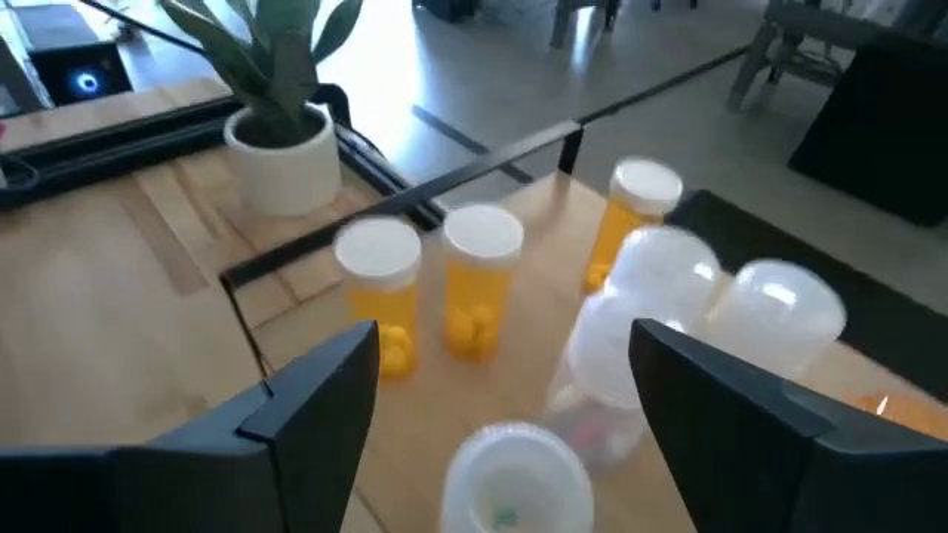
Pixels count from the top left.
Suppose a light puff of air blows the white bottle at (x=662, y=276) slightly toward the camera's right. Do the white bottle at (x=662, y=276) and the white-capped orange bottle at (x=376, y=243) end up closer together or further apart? Further apart
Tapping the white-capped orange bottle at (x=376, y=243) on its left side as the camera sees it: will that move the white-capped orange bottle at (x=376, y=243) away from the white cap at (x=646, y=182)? No
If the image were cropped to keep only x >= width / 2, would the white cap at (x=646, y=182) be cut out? No
